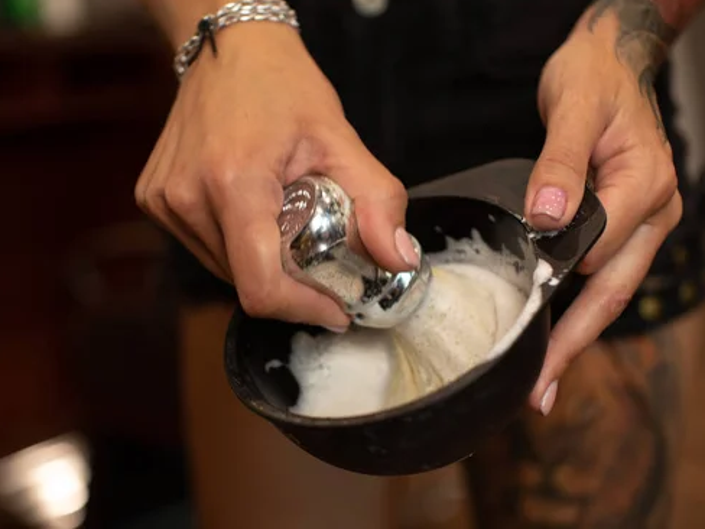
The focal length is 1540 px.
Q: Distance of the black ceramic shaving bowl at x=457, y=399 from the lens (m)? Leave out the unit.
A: 0.565
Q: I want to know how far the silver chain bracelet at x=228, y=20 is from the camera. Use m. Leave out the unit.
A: 0.674
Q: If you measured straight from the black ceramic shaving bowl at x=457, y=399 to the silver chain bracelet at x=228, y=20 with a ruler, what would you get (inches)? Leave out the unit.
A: 8.3
